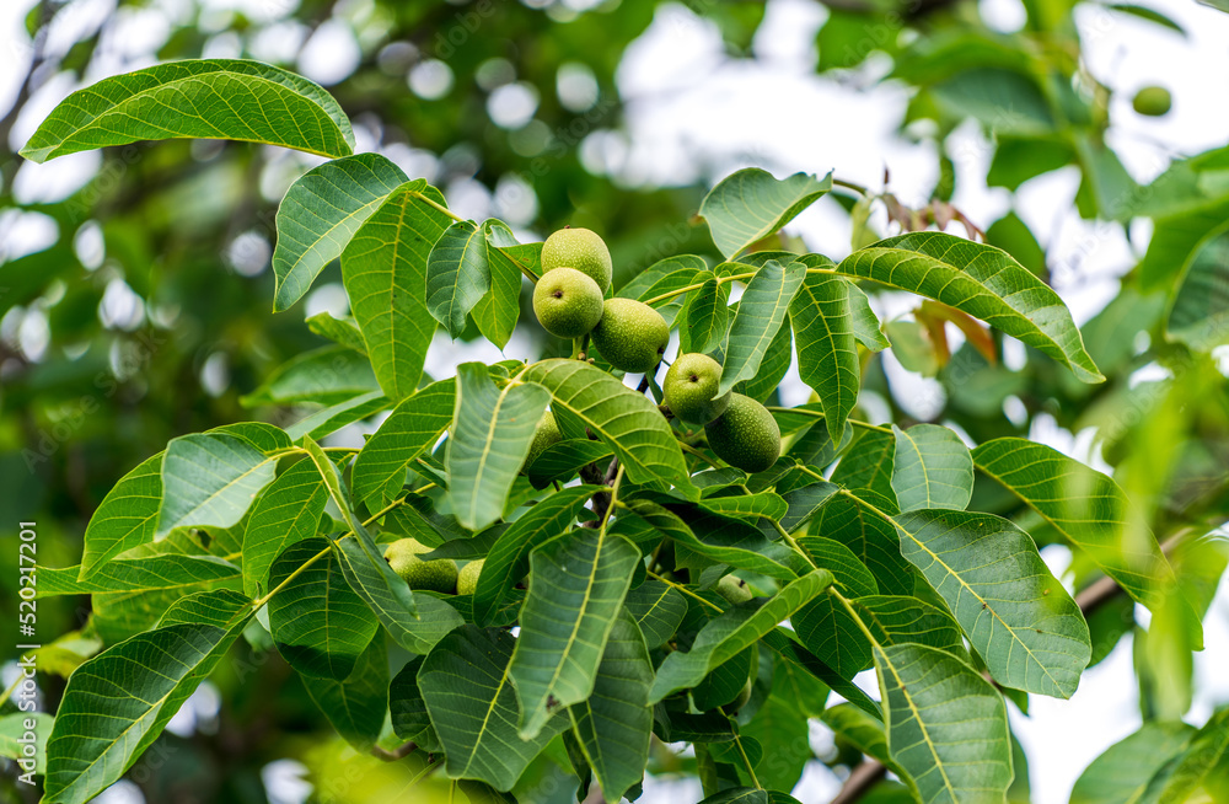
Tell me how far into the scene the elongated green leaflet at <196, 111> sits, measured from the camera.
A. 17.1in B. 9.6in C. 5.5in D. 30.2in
D.
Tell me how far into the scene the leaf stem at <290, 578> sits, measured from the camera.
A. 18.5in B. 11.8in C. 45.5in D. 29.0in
D.
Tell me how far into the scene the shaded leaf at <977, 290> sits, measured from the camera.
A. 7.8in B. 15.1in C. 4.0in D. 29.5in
D.
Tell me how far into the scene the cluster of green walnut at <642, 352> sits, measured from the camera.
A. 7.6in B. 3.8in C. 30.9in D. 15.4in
C.
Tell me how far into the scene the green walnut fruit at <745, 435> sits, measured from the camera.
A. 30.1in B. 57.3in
A.
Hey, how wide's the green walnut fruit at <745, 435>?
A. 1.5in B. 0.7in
A.
